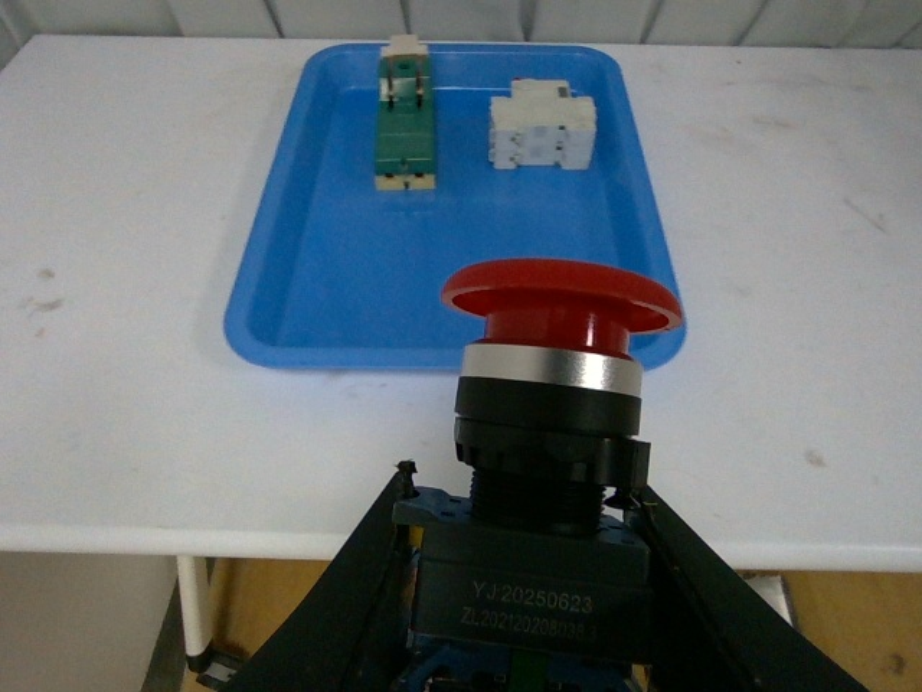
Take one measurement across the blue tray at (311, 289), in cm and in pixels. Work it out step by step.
Real span: about 26.0 cm
Opposite edges: (259, 205), (657, 209)
Span in pixels = sqrt((657 - 259)^2 + (209 - 205)^2) = 398 px
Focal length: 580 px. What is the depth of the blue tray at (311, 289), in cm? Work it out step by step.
Depth = focal length * real span / span in pixels = 580 * 26.0 / 398 = 37.9 cm
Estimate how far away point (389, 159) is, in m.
0.402
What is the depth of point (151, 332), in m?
0.354
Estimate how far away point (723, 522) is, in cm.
28.8
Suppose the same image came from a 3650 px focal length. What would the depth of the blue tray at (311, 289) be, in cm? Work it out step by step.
Depth = focal length * real span / span in pixels = 3650 * 26.0 / 398 = 238.4 cm
